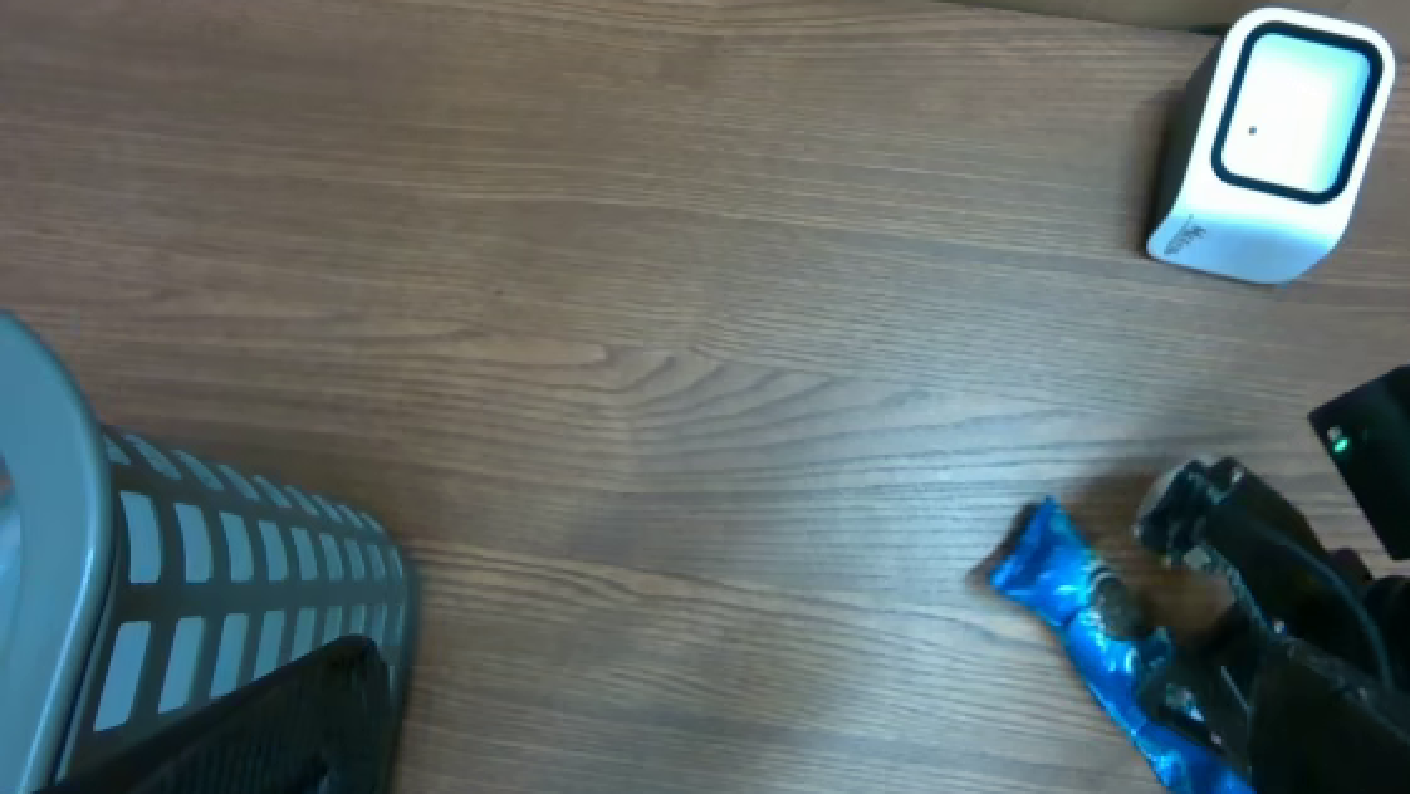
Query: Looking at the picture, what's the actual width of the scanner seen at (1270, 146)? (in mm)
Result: 93
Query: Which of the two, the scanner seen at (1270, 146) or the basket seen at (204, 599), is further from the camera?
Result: scanner
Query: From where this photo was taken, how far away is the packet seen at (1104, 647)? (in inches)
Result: 16.5
